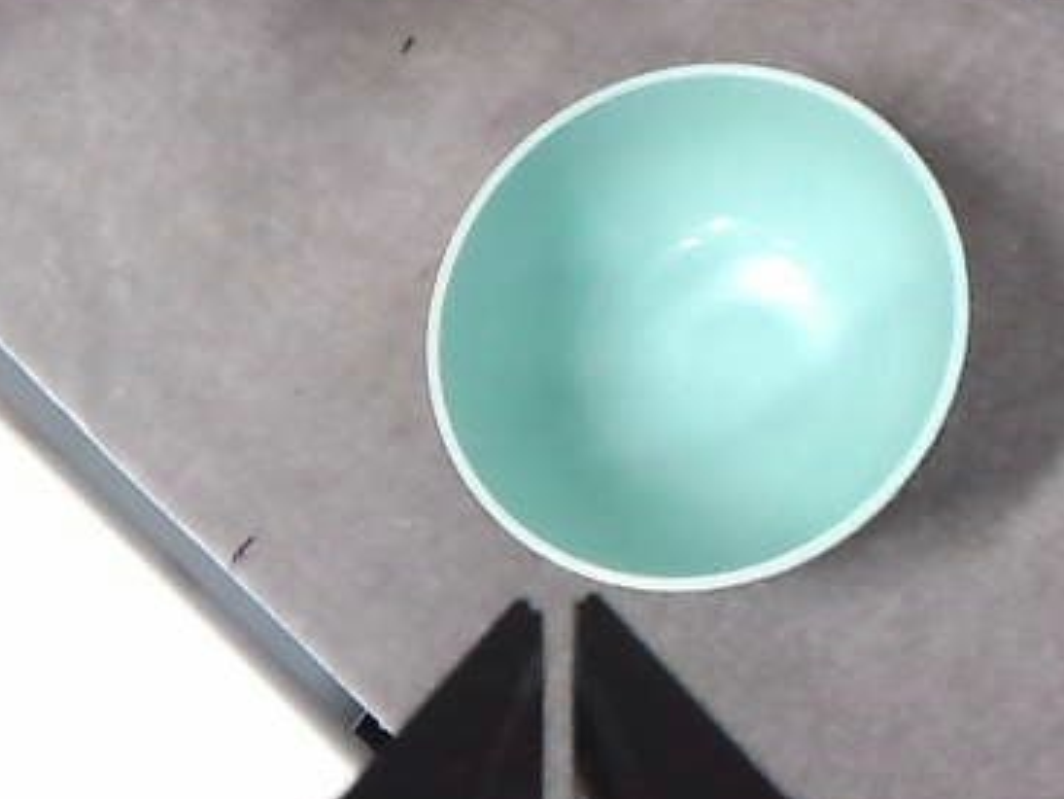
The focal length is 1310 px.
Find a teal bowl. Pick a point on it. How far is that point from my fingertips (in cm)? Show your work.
Where the fingertips would meet: at (561, 641), depth ~ 12.3 cm
Teal bowl: at (698, 301), depth ~ 34.2 cm
Ahead = object depth - fingertip depth = 34.2 - 12.3 = 21.9 cm
Right of the fingertips ~ 3.7 cm
Down from the fingertips ~ -3.6 cm
Total distance = sqrt(ahead**2 + right**2 + down**2) = sqrt(21.9**2 + 3.7**2 + (-3.6)**2) = 22.5 cm
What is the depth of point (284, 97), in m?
0.412
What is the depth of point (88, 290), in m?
0.414
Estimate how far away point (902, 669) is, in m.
0.299
